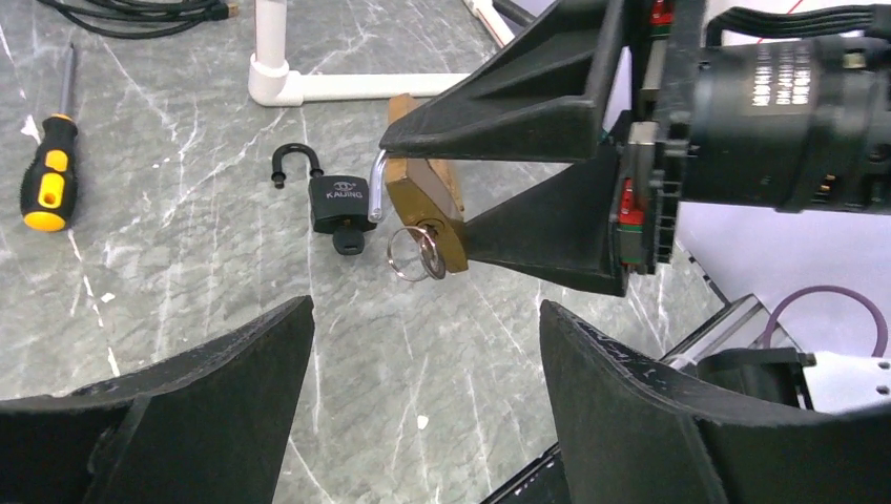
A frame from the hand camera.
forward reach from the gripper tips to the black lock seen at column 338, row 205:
19.8 cm
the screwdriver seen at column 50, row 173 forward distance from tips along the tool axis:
15.9 cm
